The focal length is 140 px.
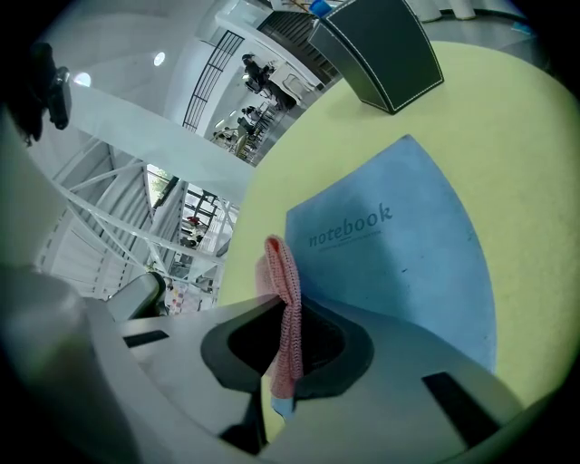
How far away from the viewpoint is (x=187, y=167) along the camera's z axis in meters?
0.71

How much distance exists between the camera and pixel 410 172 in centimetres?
6.8

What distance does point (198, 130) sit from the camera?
440.8 cm

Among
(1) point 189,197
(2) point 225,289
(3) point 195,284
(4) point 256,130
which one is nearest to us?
(2) point 225,289

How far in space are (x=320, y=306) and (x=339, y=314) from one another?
0.01m

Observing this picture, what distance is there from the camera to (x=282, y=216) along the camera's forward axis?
0.20m

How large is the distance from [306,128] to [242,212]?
284mm

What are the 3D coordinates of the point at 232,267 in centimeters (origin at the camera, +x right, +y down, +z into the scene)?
(-13.5, 9.5, 29.1)

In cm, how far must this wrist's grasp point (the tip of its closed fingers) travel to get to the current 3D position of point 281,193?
17.1

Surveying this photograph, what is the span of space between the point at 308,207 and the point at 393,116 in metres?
0.14

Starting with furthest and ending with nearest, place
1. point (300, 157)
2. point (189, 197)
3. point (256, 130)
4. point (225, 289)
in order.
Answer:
point (189, 197) → point (256, 130) → point (225, 289) → point (300, 157)

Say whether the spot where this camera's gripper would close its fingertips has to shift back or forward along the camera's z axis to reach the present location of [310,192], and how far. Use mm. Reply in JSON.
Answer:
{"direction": "forward", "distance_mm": 64}

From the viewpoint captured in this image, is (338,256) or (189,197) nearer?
(338,256)

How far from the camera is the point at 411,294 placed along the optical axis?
5.1 cm

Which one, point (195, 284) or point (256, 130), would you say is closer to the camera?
point (195, 284)

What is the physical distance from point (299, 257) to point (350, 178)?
0.08 metres

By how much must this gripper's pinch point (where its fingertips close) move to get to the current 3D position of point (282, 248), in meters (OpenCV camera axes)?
(-0.001, -0.035, 0.001)

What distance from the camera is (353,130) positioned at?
144 mm

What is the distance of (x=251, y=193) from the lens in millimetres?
399

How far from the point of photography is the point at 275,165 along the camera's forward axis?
317 mm

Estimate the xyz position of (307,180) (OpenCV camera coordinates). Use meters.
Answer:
(0.022, -0.063, 0.185)

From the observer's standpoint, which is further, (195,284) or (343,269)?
(195,284)

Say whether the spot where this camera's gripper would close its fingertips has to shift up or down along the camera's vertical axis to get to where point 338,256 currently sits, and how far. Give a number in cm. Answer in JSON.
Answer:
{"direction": "up", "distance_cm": 3.1}

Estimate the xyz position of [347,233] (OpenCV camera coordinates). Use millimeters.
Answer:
(40, 5, 95)

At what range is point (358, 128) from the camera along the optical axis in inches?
5.47

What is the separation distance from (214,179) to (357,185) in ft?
3.11

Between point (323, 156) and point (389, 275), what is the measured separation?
0.17 meters
